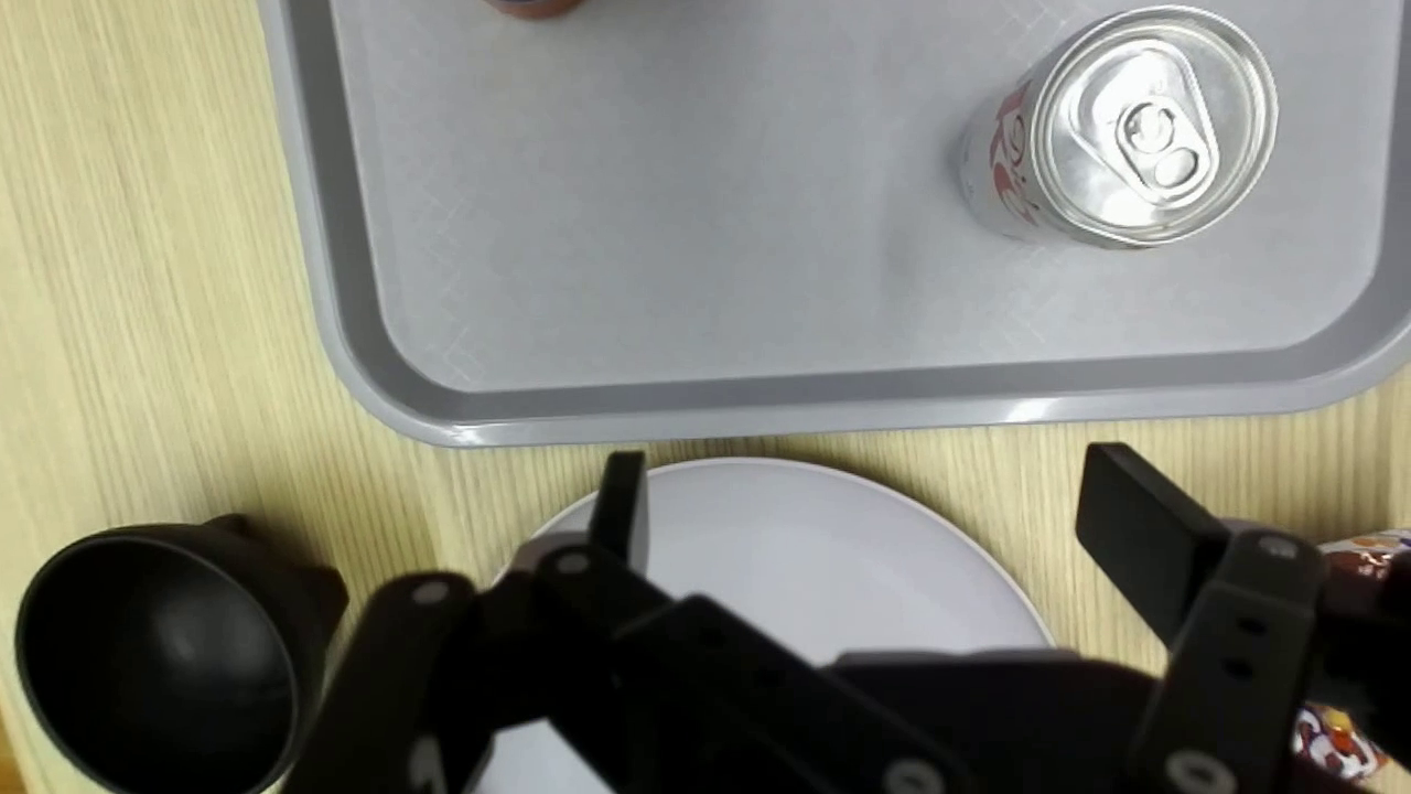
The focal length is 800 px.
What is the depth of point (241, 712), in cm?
35.9
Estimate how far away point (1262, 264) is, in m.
0.288
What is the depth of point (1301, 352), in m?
0.289
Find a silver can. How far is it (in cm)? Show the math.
Location: (1115, 152)
Edges: (1058, 48), (1189, 235)
Size in pixels = sqrt((1189 - 1058)^2 + (235 - 48)^2) = 228 px
Real size ≈ 5.4 cm
Distance from the camera = focal length * real size / size in pixels = 800 * 5.4 / 228 = 18.9 cm
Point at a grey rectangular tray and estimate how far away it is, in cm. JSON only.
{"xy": [648, 246], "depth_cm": 31.3}
